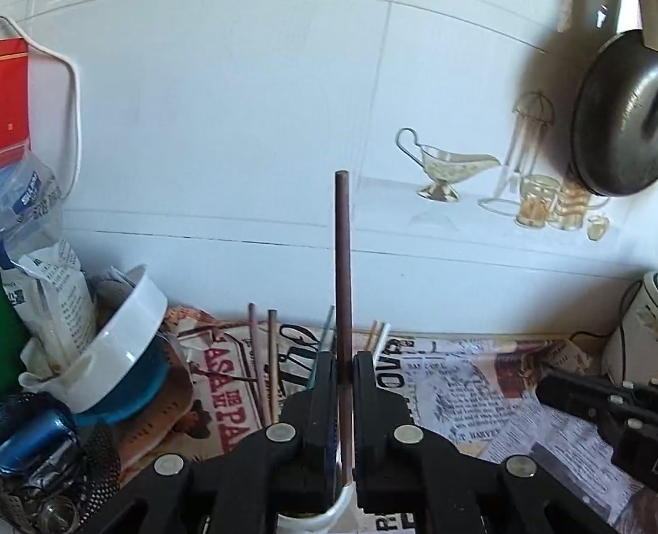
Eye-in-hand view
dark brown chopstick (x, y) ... [344, 258]
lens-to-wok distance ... 11.3 in
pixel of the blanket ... Not found
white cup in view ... Yes
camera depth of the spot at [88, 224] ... 15.7 in
